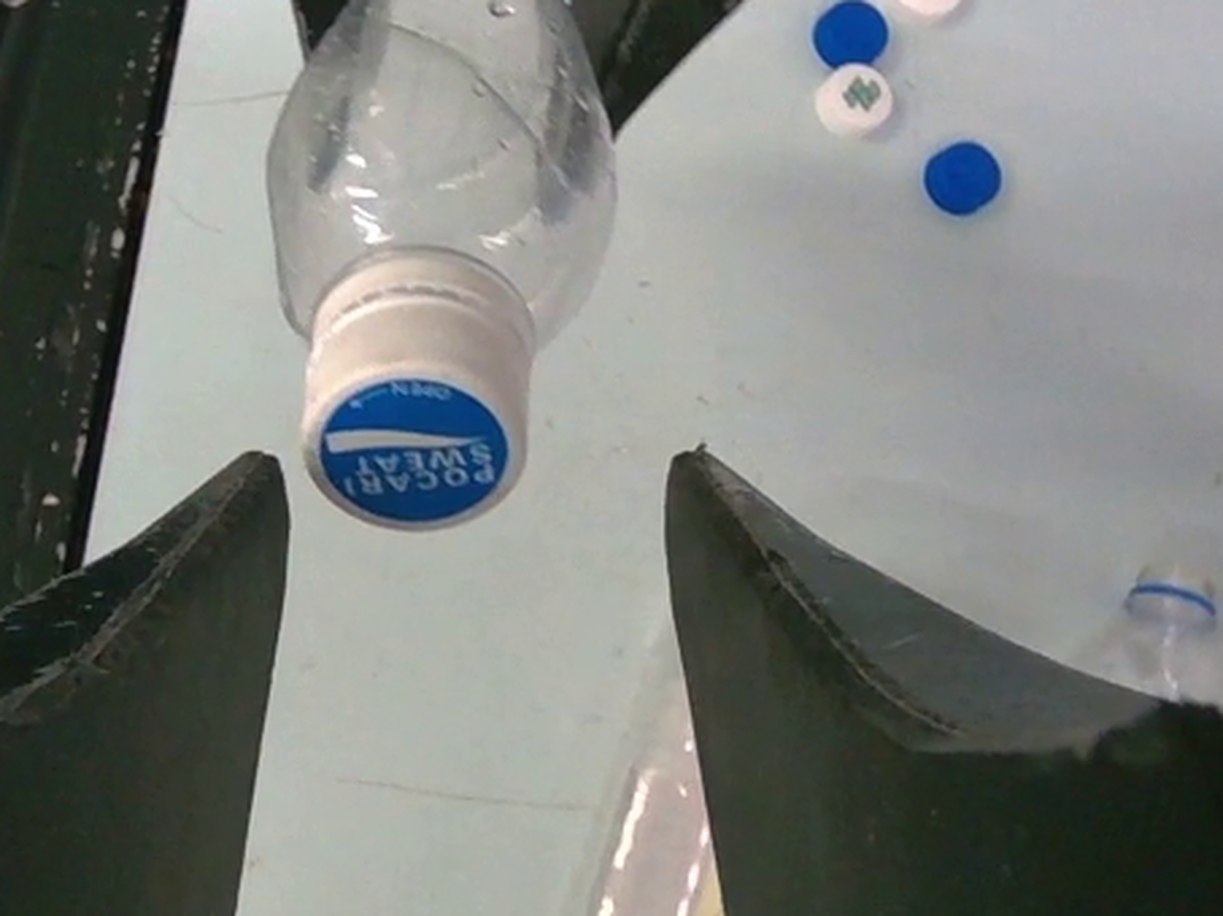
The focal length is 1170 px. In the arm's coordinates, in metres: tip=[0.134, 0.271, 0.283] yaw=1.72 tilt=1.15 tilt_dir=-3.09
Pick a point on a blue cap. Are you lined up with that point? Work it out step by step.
Blue cap: at (851, 25)
Spot straight below the gripper: (469, 477)
Offset right in the picture ≈ 0.218 m
Offset up in the picture ≈ 0.234 m
Picture right, in the arm's axes = (cos(yaw), sin(yaw)) = (cos(1.72), sin(1.72)) = (-0.149, 0.989)
Picture up, in the arm's axes = (-sin(yaw), cos(yaw)) = (-0.989, -0.149)
Move = offset right × picture right + offset up × picture up = 0.218 × (-0.149, 0.989) + 0.234 × (-0.989, -0.149) = (-0.264, 0.181) m
Goal = tip + move = (0.134, 0.271) + (-0.264, 0.181) = (-0.130, 0.452) m
Length of the move = √((-0.264)² + 0.181²) = 0.320 m
Lined up (within 0.02 m)? 0.320 ≥ 0.02, so no
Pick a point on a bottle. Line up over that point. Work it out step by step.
Bottle: at (438, 147)
Spot straight below the gripper: (469, 477)
Offset right in the picture ≈ -0.002 m
Offset up in the picture ≈ 0.051 m
Picture right, in the arm's axes = (cos(yaw), sin(yaw)) = (cos(1.72), sin(1.72)) = (-0.149, 0.989)
Picture up, in the arm's axes = (-sin(yaw), cos(yaw)) = (-0.989, -0.149)
Move = offset right × picture right + offset up × picture up = -0.002 × (-0.149, 0.989) + 0.051 × (-0.989, -0.149) = (-0.050, -0.010) m
Goal = tip + move = (0.134, 0.271) + (-0.050, -0.010) = (0.084, 0.261) m
Length of the move = √((-0.050)² + (-0.010)²) = 0.051 m
Lined up already (within 0.02 m)? 0.051 ≥ 0.02, so no
